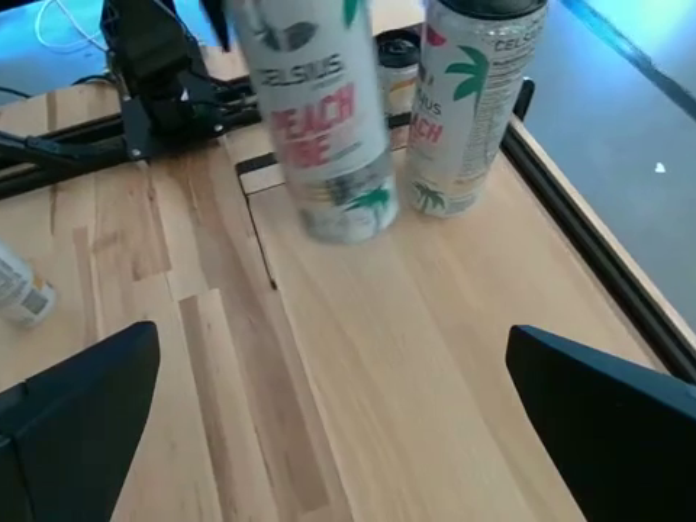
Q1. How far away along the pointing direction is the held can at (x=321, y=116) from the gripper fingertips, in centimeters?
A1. 11.4 cm

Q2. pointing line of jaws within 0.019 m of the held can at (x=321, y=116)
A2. no

